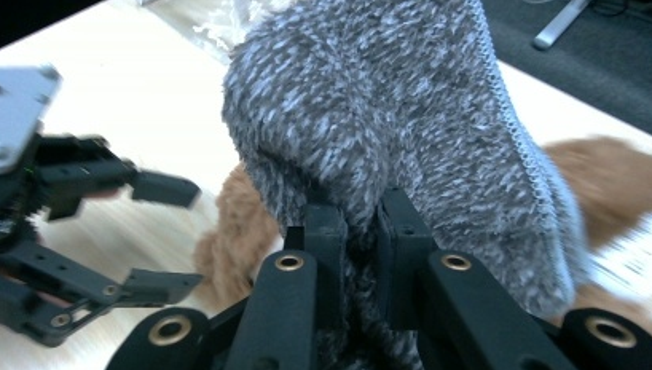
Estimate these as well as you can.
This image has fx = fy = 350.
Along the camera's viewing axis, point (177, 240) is 26 cm out.
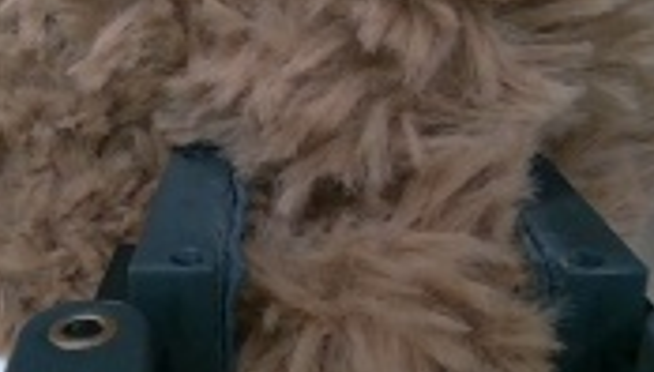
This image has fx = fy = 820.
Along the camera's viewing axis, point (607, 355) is 8 cm out.
